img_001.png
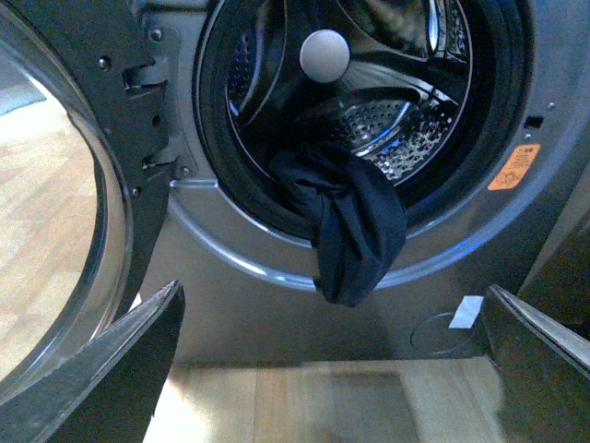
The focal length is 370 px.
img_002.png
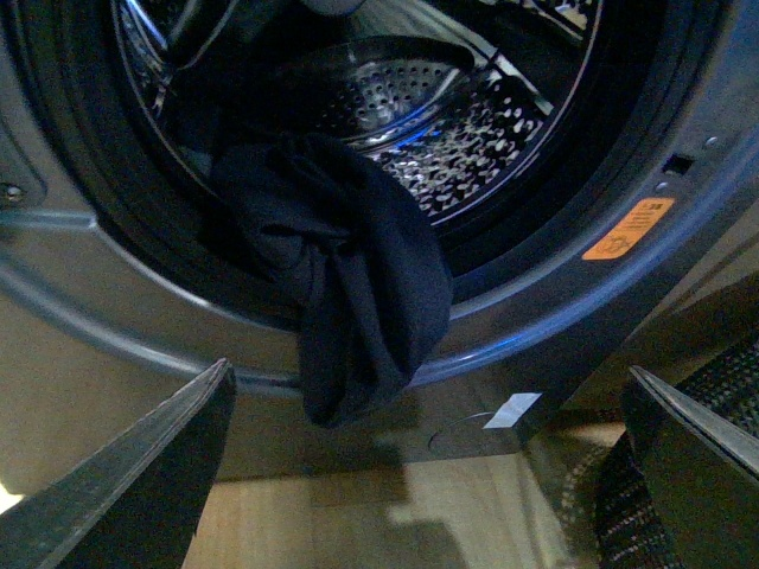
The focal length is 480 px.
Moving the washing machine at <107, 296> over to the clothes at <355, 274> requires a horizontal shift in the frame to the right.
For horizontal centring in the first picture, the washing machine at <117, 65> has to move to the right.
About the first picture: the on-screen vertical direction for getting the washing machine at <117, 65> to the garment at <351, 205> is down
